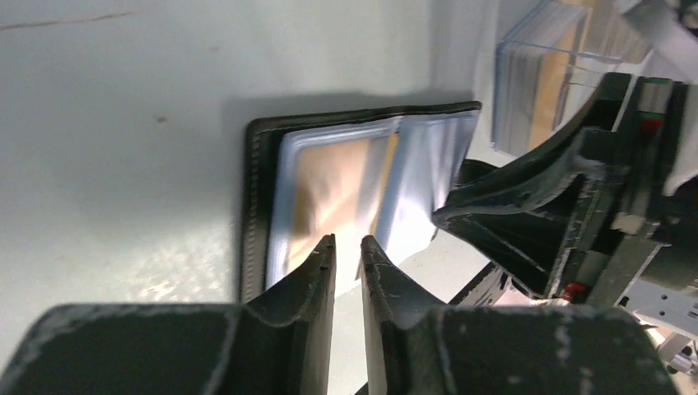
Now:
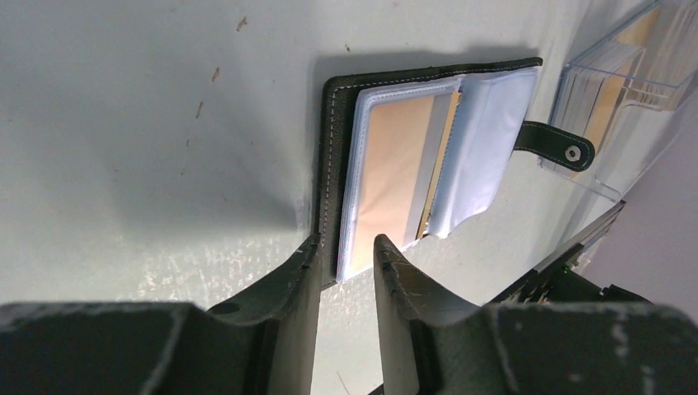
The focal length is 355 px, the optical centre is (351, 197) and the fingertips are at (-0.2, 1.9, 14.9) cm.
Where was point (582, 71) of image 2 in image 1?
[518, 46]
